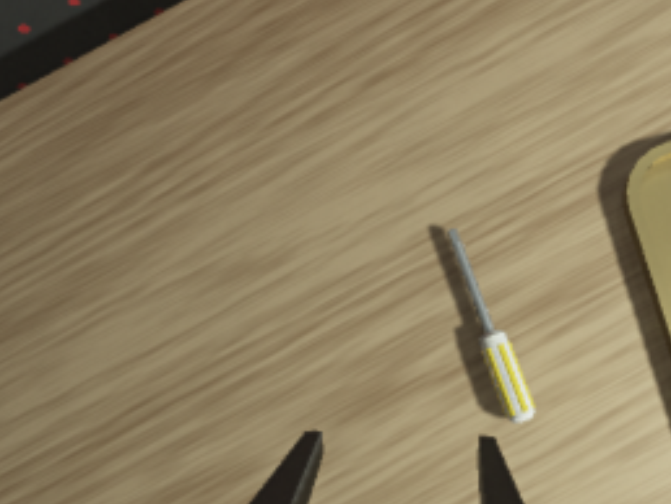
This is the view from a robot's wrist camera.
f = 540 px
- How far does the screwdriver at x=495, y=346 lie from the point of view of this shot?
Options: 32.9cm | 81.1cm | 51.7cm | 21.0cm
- 32.9cm
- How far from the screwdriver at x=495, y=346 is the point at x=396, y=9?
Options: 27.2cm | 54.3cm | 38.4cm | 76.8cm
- 27.2cm
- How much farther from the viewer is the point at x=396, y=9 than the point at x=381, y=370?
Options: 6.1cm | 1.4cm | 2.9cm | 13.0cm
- 6.1cm
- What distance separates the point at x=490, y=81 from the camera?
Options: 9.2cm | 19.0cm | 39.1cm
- 39.1cm
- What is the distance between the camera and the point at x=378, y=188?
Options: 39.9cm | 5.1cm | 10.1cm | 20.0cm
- 39.9cm
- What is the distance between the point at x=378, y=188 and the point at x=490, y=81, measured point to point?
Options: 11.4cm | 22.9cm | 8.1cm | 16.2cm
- 11.4cm
